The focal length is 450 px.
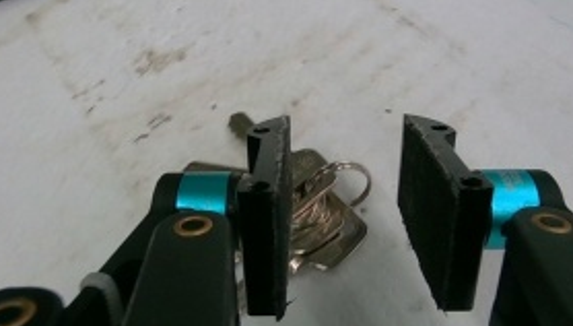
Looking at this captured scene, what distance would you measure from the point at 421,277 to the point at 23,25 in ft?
0.67

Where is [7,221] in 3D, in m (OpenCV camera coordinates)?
(-0.097, 0.021, 0.160)

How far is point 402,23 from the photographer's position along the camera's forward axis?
172 mm

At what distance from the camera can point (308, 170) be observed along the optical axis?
0.14m

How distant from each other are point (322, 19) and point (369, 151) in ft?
0.21

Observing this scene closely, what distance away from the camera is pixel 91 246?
14.8cm

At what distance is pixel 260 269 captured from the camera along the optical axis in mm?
84

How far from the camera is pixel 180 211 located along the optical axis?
0.09 metres

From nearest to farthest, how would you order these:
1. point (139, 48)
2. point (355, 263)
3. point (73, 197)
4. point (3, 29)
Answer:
1. point (355, 263)
2. point (73, 197)
3. point (139, 48)
4. point (3, 29)

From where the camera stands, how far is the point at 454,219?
7.9 centimetres

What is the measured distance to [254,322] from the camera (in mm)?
126

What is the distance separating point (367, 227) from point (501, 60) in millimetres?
79

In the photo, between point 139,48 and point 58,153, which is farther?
point 139,48

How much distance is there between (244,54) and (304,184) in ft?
0.22

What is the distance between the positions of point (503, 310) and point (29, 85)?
19.4 centimetres

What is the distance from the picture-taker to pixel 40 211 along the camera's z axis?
0.16 meters

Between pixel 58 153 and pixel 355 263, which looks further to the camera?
pixel 58 153

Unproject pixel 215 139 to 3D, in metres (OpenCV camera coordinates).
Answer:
(-0.025, -0.008, 0.161)

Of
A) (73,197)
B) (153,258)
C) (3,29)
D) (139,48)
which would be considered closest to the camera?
(153,258)

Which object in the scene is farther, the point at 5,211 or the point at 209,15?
the point at 209,15

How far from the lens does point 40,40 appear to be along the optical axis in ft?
0.67

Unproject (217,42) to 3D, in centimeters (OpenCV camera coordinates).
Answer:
(-2.8, -4.9, 18.5)

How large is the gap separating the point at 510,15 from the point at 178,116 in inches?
5.09
